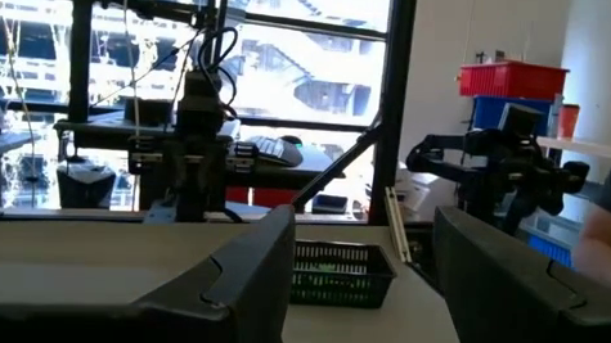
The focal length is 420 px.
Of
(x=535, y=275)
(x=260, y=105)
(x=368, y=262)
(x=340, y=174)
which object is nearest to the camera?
(x=535, y=275)

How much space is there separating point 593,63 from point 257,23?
2462 mm

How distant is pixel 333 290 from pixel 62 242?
17.21 inches

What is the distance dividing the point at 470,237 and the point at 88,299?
568mm

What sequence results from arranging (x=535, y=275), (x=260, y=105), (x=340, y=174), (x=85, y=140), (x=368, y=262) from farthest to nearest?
1. (x=260, y=105)
2. (x=85, y=140)
3. (x=340, y=174)
4. (x=368, y=262)
5. (x=535, y=275)

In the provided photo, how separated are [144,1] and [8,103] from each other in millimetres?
2556

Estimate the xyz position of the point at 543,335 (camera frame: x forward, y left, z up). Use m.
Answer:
(0.058, -0.033, -0.023)

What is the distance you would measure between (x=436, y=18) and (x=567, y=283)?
323.7cm

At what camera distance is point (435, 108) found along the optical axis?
122.99 inches

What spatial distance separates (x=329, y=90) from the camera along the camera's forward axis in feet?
11.944

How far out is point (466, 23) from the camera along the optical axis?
2.984 metres

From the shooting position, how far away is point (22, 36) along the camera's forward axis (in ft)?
9.932

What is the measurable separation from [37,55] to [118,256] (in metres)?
3.103

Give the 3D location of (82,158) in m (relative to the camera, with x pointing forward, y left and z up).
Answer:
(1.213, 0.643, 0.038)

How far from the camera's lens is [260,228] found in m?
0.090

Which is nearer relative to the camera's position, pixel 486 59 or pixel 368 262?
pixel 368 262

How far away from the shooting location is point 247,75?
3.486 meters

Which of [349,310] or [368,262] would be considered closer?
[349,310]

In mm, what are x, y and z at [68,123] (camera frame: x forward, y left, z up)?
(1115, 631, 128)

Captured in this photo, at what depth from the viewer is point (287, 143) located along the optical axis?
155.5 centimetres

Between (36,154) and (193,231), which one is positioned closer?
(193,231)

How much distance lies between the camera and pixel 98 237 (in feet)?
2.267

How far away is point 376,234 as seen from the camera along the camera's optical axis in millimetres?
816
